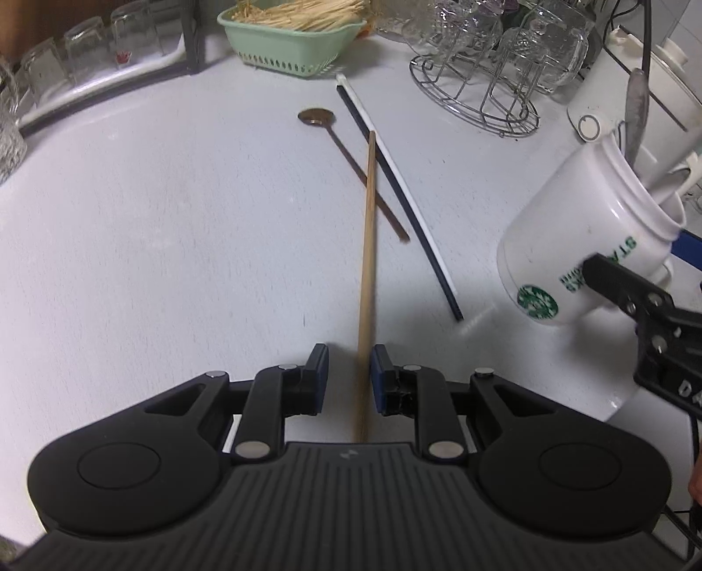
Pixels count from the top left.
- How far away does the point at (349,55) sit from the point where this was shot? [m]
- 0.328 meters
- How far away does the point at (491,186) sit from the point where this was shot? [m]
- 0.260 meters
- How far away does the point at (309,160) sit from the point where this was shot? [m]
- 0.240 meters
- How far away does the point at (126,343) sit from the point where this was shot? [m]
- 0.162 meters
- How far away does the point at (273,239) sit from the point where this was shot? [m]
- 0.206 meters
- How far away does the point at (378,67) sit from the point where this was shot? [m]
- 0.322 meters
